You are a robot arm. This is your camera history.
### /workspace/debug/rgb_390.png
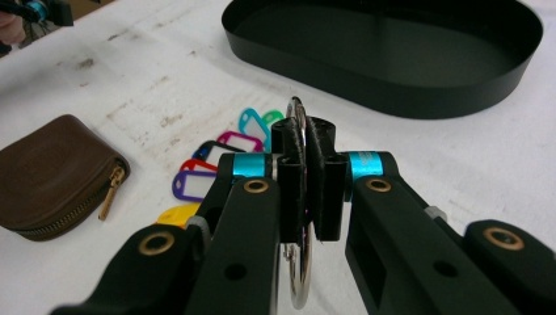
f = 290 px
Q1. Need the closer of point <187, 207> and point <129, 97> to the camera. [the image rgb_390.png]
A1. point <187, 207>

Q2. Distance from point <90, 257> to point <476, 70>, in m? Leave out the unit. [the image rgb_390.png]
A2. 0.317

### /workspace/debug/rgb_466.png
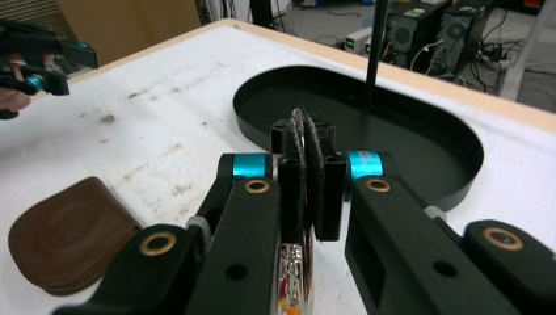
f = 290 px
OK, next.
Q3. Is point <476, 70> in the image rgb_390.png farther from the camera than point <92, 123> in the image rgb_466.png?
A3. No.

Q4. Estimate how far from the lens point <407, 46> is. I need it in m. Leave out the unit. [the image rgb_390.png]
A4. 0.264

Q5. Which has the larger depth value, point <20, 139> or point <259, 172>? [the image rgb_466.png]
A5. point <20, 139>

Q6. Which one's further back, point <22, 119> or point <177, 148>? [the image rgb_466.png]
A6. point <22, 119>

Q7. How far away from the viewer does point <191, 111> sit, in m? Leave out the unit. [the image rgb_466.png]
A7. 0.416

